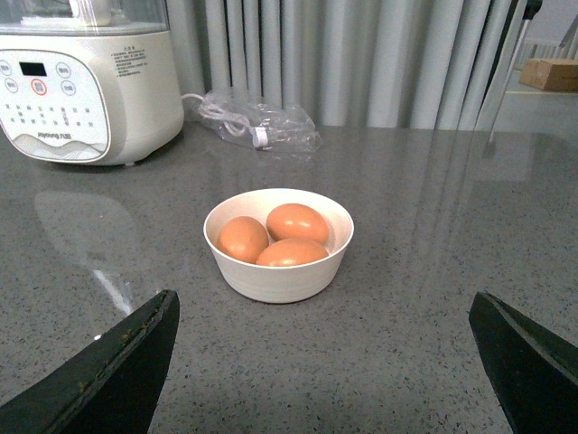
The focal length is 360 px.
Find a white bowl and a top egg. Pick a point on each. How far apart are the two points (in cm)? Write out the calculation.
White bowl: pixel (262, 284), depth ≈ 25.2 cm
Top egg: pixel (292, 221), depth ≈ 30.5 cm
Difference across the image ≈ 4.9 cm
Depth difference = 30.5 - 25.2 = 5.3 cm
Distance = √(difference across the image² + depth difference²) = √(4.9² + 5.3²) = 7.2 cm
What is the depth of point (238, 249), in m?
0.274
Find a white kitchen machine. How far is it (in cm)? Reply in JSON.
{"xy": [91, 95], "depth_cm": 41.3}
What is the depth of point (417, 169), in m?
0.508
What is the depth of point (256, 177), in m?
0.478
